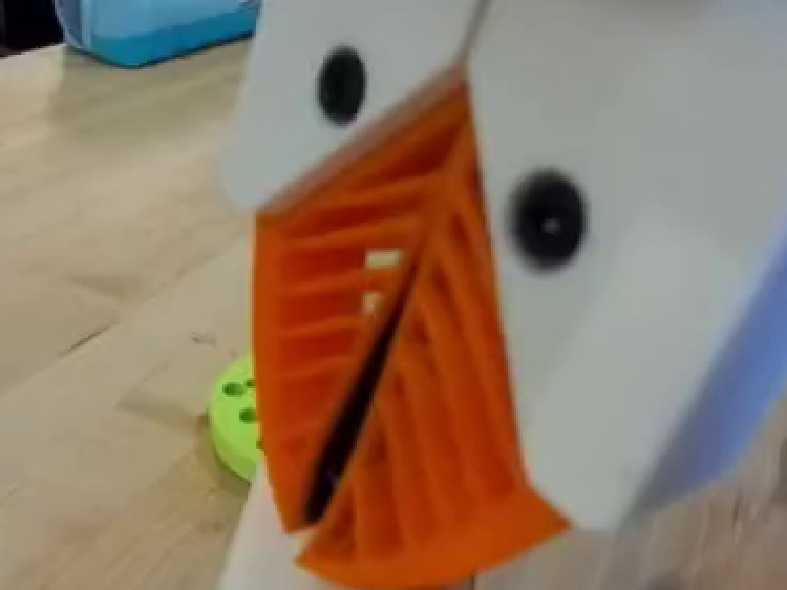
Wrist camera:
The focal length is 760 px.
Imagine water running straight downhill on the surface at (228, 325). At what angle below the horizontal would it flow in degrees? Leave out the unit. 0
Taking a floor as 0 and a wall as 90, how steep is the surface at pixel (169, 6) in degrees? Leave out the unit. 76
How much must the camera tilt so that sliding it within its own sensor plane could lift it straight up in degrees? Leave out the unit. 34
